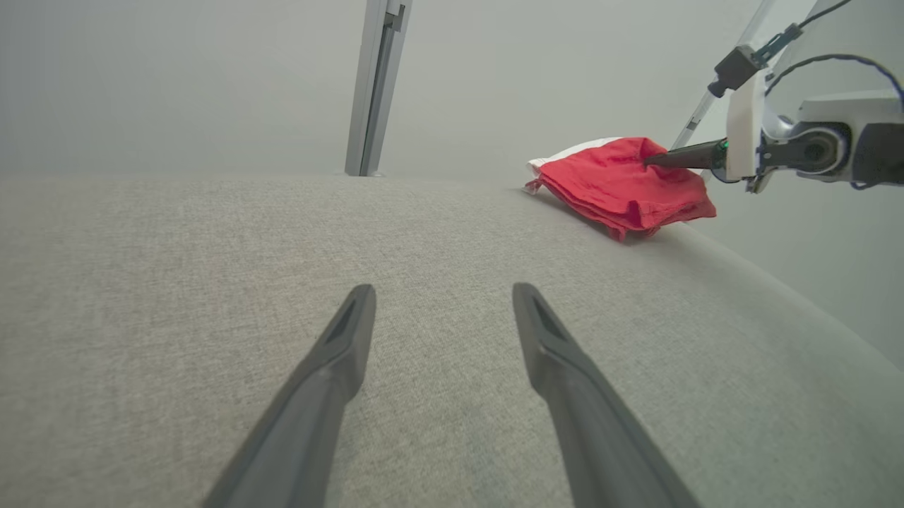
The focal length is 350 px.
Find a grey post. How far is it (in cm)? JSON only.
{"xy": [365, 124], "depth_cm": 57.7}
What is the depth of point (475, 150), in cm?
72.7
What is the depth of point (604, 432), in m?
0.061
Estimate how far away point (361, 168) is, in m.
0.629
